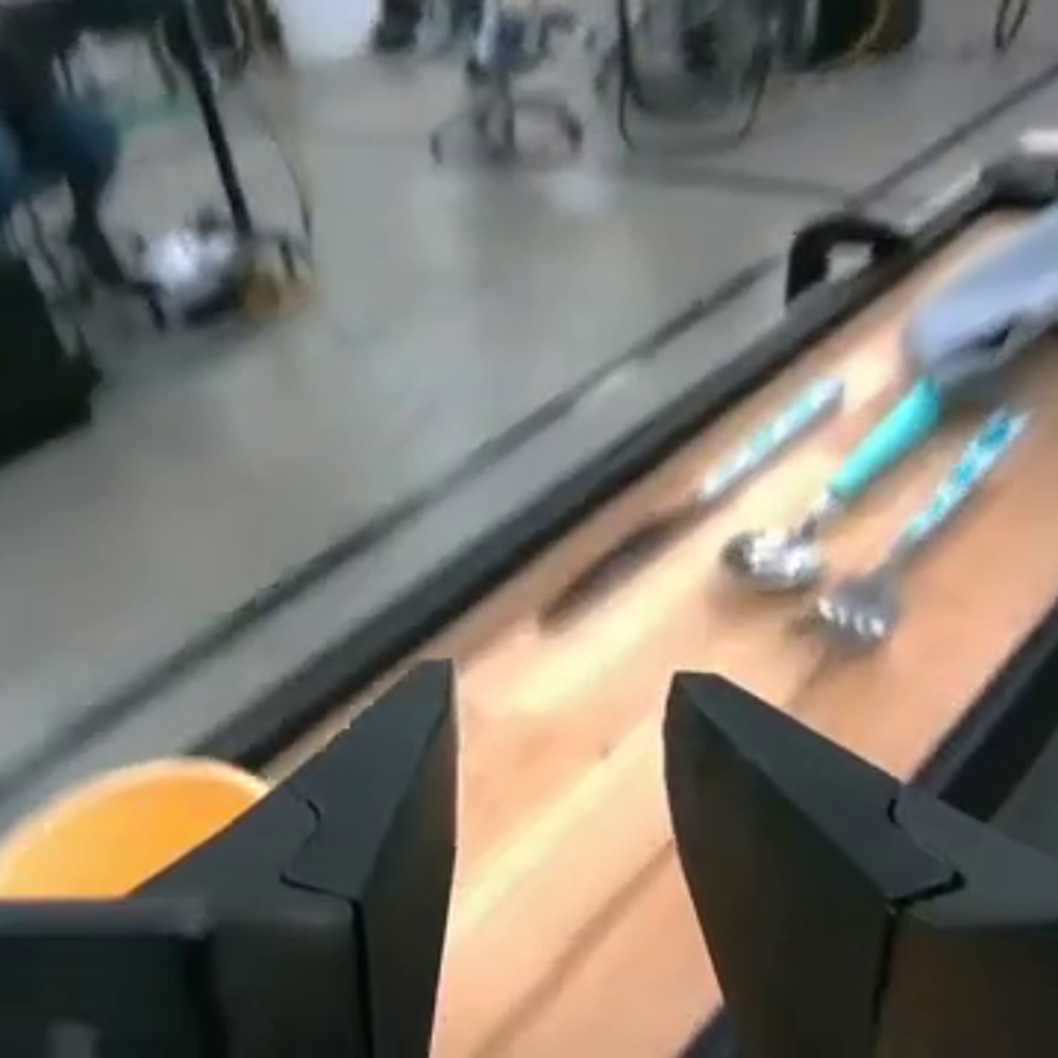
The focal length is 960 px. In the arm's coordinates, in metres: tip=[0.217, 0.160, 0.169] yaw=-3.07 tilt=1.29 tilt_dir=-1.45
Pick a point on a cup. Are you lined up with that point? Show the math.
Cup: at (119, 824)
Where the gripper would land if lowered straight down: below the image
Offset right in the image ≈ -0.161 m
Offset up in the image ≈ 0.123 m
Image right, in the arm's axes = (cos(yaw), sin(yaw)) = (cos(-3.07), sin(-3.07)) = (-0.997, -0.072)
Image up, in the arm's axes = (-sin(yaw), cos(yaw)) = (0.072, -0.997)
Move = offset right × image right + offset up × image up = -0.161 × (-0.997, -0.072) + 0.123 × (0.072, -0.997) = (0.169, -0.111) m
Target = tip + move = (0.217, 0.160) + (0.169, -0.111) = (0.386, 0.049) m
Distance to move = √(0.169² + (-0.111)²) = 0.202 m
Lined up (within 0.02 m)? 0.202 ≥ 0.02, so no
